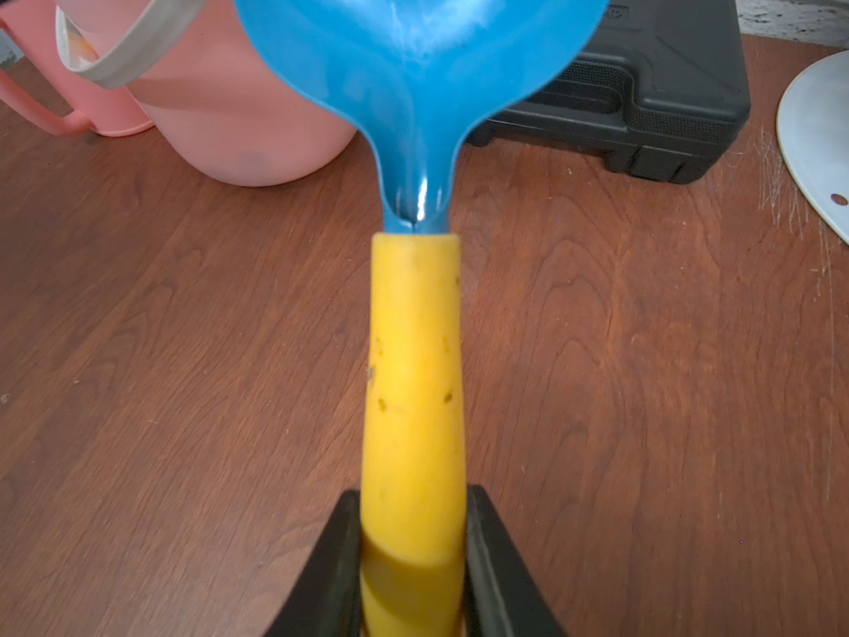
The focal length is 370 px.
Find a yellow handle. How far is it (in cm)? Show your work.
Location: (413, 488)
Opposite edges: (364, 435), (464, 435)
Size in the image = 464 − 364 = 100 px
Physical size ≈ 1.8 cm
Distance from the camera = focal length × physical size ÷ size in the image = 370 × 1.8 ÷ 100 = 6.7 cm
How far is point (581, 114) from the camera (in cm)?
27.3
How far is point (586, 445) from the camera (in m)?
0.208
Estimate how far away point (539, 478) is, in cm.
20.2
